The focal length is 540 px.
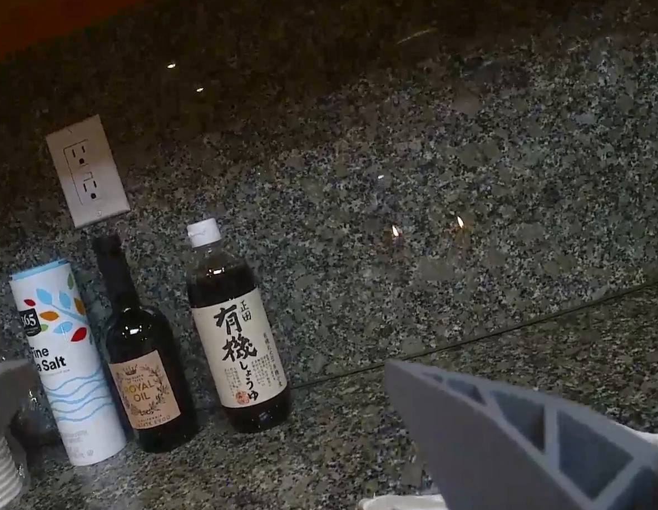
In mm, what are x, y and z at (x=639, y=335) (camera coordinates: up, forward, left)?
(-71, 498, -274)

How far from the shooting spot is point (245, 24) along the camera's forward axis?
0.543m

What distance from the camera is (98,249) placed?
50.7 cm

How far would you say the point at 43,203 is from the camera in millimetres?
557

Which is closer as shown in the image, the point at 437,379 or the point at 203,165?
the point at 437,379

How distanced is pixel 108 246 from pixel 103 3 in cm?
25.9

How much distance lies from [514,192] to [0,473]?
1.914 feet

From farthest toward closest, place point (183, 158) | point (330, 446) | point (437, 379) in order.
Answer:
point (183, 158) > point (330, 446) > point (437, 379)

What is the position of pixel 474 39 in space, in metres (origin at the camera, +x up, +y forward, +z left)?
(0.215, 0.558, -0.153)

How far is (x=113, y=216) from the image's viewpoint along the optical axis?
0.564m

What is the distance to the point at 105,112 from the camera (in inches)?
21.55

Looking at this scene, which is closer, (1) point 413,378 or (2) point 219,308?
(1) point 413,378

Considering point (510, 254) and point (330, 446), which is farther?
point (510, 254)

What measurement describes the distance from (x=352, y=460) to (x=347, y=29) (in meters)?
0.407

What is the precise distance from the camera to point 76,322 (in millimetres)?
516

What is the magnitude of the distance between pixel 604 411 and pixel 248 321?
286mm

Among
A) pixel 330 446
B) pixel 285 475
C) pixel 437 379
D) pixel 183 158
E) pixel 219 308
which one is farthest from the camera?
pixel 183 158

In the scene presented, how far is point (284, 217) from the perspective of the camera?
1.880 ft

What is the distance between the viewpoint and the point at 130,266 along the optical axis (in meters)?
0.572

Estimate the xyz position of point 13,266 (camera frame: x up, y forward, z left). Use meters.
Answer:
(-0.018, 0.566, 0.357)

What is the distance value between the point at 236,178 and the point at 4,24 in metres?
0.296

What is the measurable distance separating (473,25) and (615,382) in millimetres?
356

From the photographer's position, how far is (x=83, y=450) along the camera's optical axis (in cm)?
51.5
